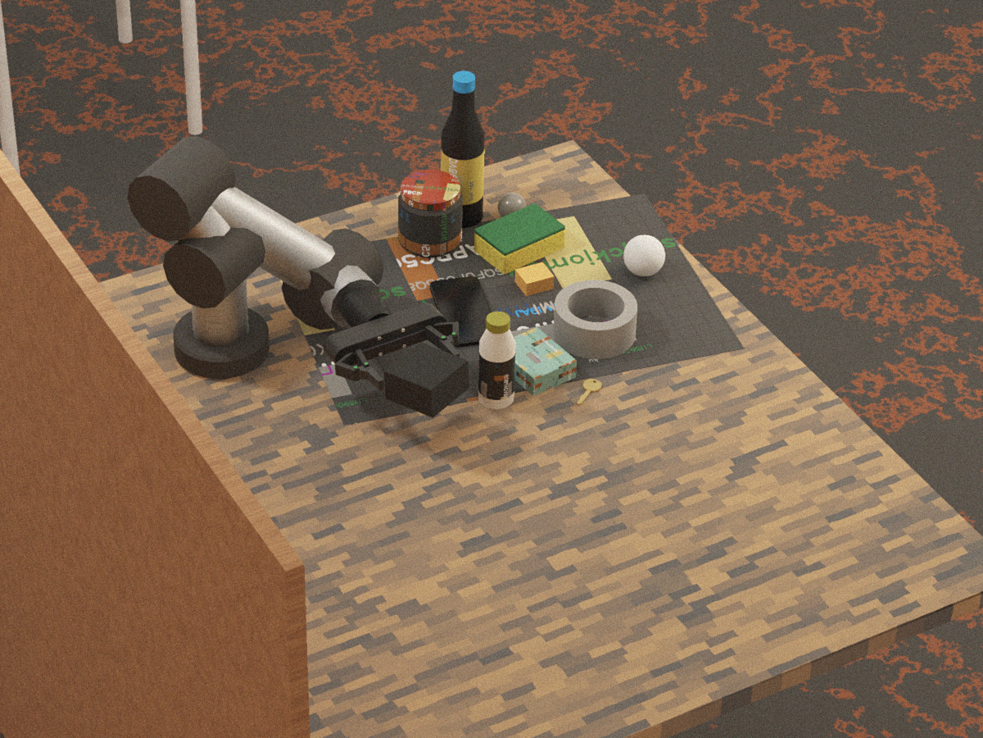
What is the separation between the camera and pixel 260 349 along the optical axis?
134.88 inches

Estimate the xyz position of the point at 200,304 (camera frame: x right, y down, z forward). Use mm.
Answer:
(-372, -82, 3360)

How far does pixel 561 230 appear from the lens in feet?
11.934

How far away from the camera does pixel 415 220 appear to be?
3598 mm

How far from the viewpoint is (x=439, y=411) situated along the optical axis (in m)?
3.265

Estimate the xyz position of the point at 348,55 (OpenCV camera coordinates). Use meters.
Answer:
(-0.297, -0.650, 5.460)

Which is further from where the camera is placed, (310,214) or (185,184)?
(310,214)

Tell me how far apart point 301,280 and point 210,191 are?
0.194m

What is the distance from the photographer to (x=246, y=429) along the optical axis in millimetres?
3345

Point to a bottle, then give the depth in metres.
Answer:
[465,148], 3.611 metres

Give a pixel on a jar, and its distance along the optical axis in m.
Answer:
(430,213), 3.588 m

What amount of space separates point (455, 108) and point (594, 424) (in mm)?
516

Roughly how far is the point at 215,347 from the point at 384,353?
0.753ft

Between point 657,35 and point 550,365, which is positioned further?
point 657,35

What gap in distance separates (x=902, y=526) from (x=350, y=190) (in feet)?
6.817

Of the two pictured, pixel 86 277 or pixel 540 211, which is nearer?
pixel 86 277

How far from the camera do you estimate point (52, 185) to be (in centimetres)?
507.0

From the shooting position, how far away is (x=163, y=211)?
3.297 metres

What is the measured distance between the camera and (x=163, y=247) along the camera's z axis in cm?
492.2
